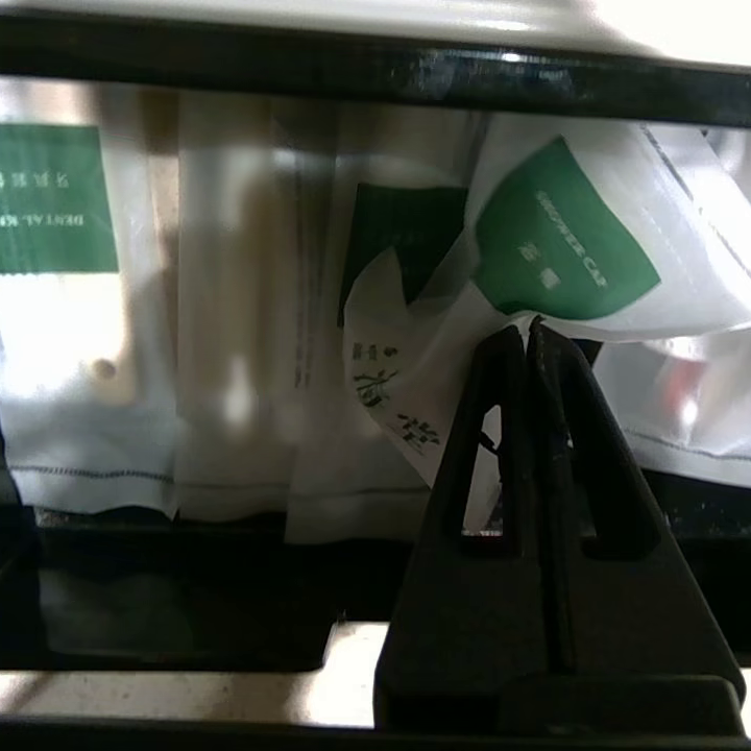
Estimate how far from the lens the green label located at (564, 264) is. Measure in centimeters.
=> It's about 11.9 centimeters away.
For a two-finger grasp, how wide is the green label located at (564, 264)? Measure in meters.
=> That'd be about 0.027 meters.
